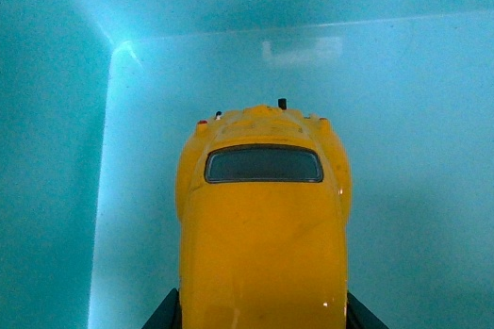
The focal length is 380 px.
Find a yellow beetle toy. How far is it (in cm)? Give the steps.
Position in the image: (263, 265)
Opposite edges: (179, 269), (347, 271)
Span in pixels = sqrt((347 - 179)^2 + (271 - 269)^2) = 168 px
True span ≈ 3.5 cm
Distance = focal length * true span / span in pixels = 380 * 3.5 / 168 = 7.9 cm
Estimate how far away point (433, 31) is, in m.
0.15
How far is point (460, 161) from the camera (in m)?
0.14
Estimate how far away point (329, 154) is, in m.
0.09
